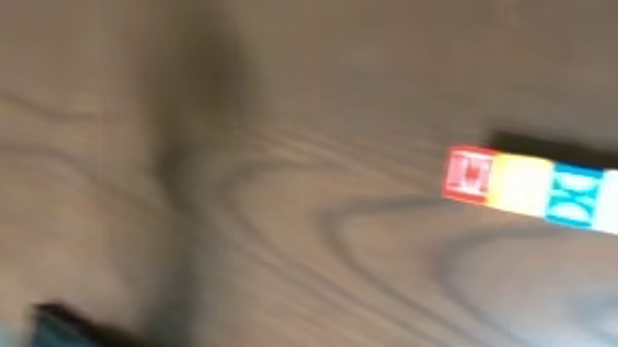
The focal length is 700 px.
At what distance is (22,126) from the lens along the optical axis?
0.808m

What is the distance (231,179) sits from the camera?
57.1 cm

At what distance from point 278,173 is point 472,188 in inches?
7.29

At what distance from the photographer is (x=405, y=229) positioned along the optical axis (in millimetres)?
454

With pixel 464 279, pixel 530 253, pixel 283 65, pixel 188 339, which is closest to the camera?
pixel 530 253

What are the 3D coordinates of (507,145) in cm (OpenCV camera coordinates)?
(11.8, -1.6, 41.0)

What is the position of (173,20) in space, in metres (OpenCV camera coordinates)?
(-0.117, -0.133, 0.639)

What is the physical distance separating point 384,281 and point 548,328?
117mm

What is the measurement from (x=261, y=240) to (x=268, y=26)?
0.542ft

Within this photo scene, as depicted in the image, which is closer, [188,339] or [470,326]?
[470,326]

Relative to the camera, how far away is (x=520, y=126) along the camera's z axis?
1.333 ft

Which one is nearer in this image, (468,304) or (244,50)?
(468,304)

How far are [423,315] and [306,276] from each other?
4.04 inches

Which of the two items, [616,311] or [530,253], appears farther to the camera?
[530,253]

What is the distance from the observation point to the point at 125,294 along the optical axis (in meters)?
0.657

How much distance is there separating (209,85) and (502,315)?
319 millimetres

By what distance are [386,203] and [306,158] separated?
81mm

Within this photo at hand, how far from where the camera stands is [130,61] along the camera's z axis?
67.8 cm

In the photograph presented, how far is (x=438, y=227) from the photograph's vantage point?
438 mm

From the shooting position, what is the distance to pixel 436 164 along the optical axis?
1.454 feet

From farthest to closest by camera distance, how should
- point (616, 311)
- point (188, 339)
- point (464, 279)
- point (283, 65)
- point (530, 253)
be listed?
point (188, 339) > point (283, 65) > point (464, 279) > point (530, 253) > point (616, 311)

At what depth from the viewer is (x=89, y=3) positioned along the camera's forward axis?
73.5 cm

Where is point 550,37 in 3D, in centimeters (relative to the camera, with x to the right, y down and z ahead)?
(13.9, -7.8, 39.9)
